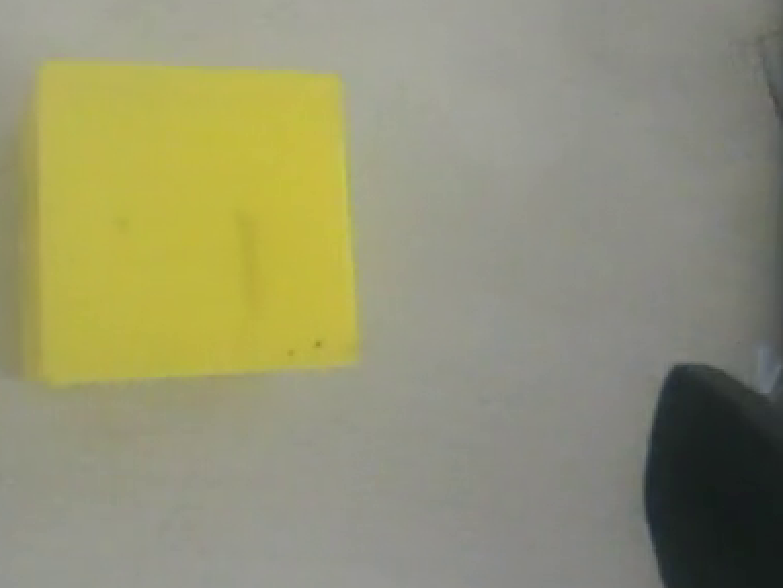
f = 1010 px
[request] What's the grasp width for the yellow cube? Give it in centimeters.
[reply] 6.0 cm
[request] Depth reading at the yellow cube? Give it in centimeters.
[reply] 18.6 cm
